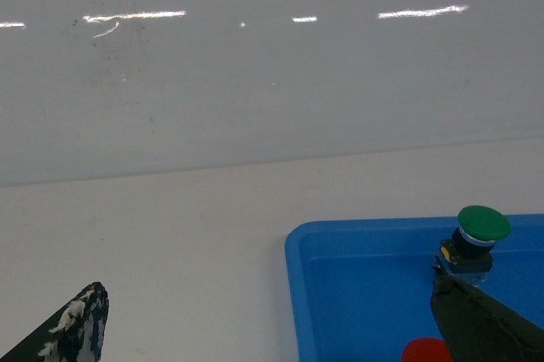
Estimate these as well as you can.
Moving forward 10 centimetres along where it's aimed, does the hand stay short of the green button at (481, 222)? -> Yep
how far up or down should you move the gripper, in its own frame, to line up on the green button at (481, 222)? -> Down: 9.9 centimetres
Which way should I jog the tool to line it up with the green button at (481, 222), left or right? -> right
